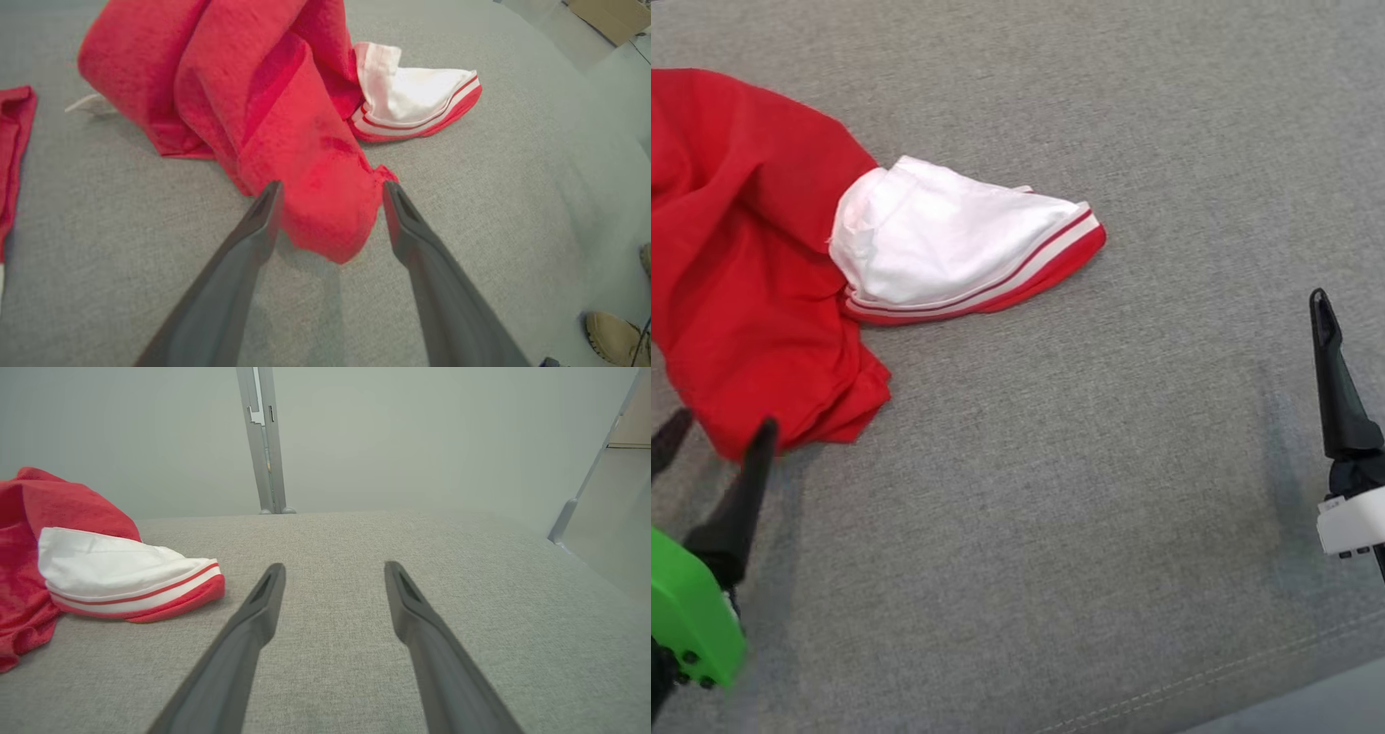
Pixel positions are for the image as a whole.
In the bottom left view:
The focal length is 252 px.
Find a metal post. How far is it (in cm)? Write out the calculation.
Location: (257, 437)
Endpoints: (248, 442), (279, 437)
Apparent size = sqrt((279 - 248)^2 + (442 - 437)^2) = 31 px
True size ≈ 7.9 cm
Distance = focal length * true size / apparent size = 252 * 7.9 / 31 = 64.2 cm
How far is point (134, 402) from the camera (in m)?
0.571
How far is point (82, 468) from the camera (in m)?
0.639
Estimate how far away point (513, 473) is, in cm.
73.0
